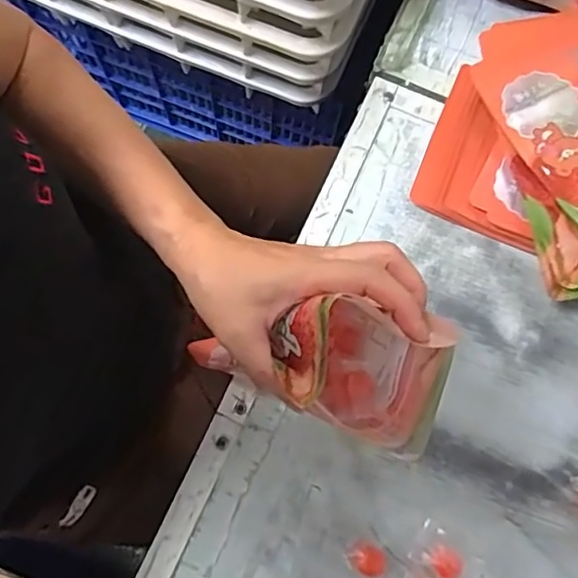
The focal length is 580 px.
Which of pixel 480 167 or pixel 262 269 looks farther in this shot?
pixel 480 167

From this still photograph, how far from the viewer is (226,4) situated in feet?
2.049

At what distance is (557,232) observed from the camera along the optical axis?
1.615ft

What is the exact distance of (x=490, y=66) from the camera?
537 millimetres

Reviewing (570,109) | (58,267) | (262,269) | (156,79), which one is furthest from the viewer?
(156,79)

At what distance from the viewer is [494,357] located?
1.727 feet

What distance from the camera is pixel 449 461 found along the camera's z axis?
508 mm

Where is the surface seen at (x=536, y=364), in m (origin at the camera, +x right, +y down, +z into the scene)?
(0.215, 0.063, 0.525)

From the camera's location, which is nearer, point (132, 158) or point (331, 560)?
point (132, 158)

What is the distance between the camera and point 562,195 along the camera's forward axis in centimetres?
49.1

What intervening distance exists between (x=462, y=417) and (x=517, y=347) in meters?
0.080

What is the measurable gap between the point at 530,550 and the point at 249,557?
22.3cm

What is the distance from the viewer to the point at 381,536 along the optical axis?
496 millimetres

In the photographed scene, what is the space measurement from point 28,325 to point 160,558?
0.209m

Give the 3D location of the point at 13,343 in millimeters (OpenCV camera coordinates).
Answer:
(-207, 39, 443)

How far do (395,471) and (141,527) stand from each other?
0.262 meters

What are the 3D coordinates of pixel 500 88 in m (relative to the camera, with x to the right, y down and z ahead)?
(0.195, -0.186, 0.524)

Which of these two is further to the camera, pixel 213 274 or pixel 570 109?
pixel 570 109

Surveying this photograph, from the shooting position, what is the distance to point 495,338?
0.530m

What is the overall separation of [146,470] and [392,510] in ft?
0.751

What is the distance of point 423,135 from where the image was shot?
1.850 feet

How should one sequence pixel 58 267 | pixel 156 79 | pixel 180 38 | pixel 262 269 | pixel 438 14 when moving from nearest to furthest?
pixel 262 269 < pixel 58 267 < pixel 438 14 < pixel 180 38 < pixel 156 79

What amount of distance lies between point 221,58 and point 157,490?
0.513m
